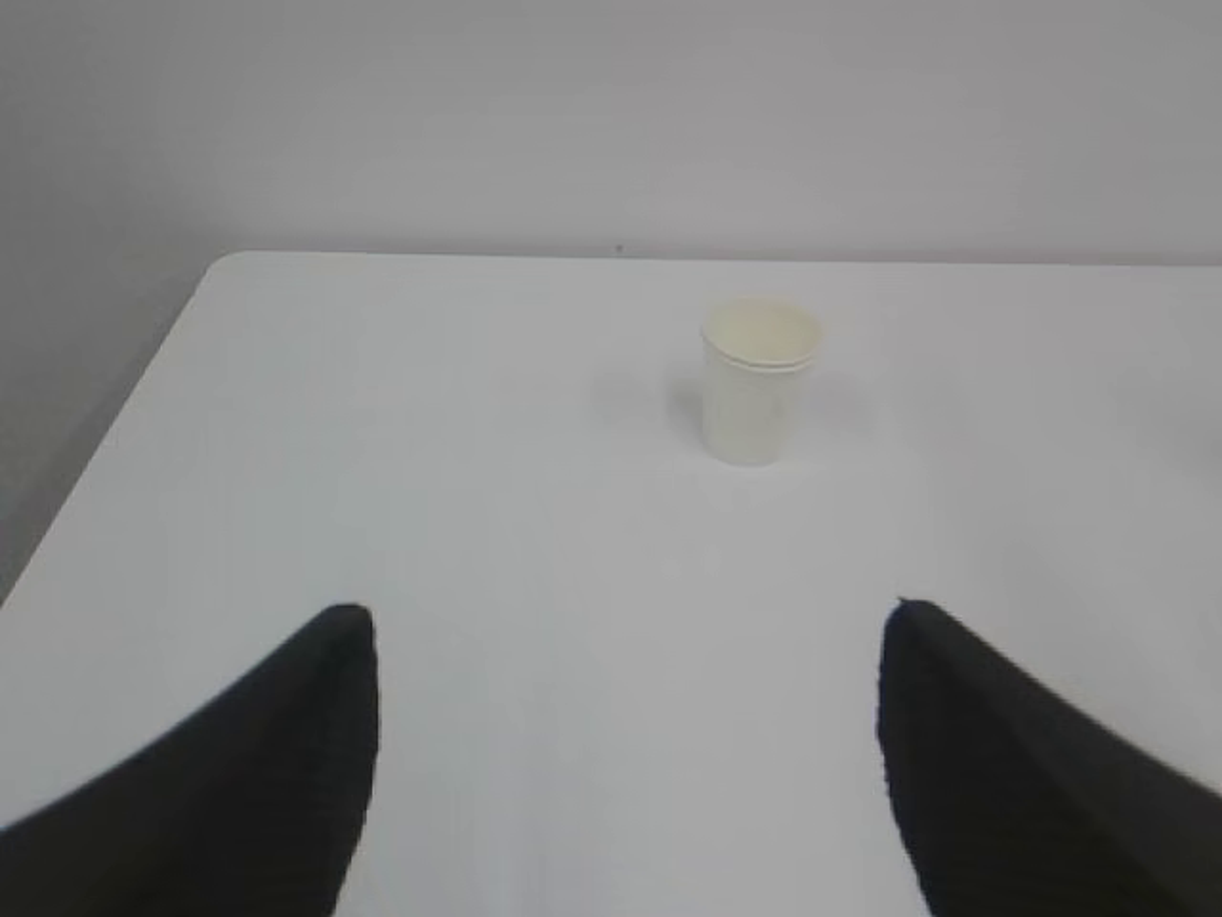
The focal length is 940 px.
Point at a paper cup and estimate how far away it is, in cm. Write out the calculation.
Location: (760, 342)
Edge pixels: (761, 300), (761, 463)
Apparent span = 463 - 300 = 163 px
Real span ~ 10.1 cm
Depth = focal length * real span / apparent span = 940 * 10.1 / 163 = 58.2 cm
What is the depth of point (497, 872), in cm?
38.2
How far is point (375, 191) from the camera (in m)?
0.753
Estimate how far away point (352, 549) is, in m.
0.517
